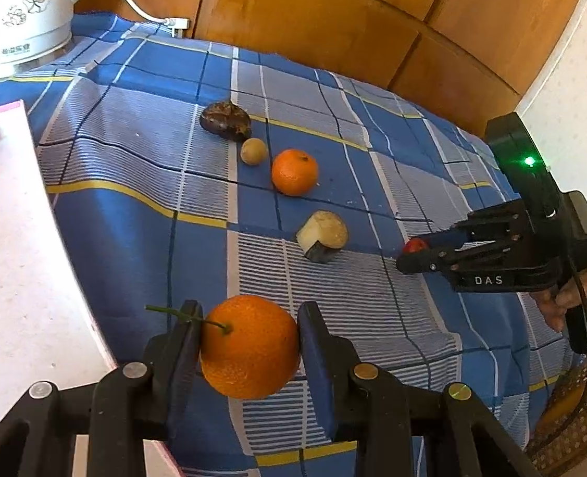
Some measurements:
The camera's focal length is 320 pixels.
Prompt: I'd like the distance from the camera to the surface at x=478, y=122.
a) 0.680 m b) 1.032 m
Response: a) 0.680 m

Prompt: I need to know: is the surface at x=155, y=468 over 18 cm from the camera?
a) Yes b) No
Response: b) No

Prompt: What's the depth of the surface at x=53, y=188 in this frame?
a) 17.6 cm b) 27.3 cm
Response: a) 17.6 cm

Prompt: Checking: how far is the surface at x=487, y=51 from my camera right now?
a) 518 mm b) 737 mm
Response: a) 518 mm

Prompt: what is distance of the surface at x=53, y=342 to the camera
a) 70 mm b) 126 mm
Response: b) 126 mm

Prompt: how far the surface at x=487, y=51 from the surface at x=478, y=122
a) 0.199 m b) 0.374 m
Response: a) 0.199 m

